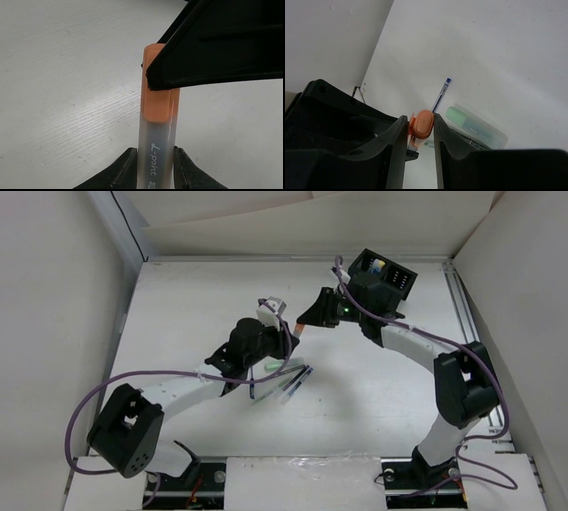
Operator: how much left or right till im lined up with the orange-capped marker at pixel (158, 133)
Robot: 2 millimeters right
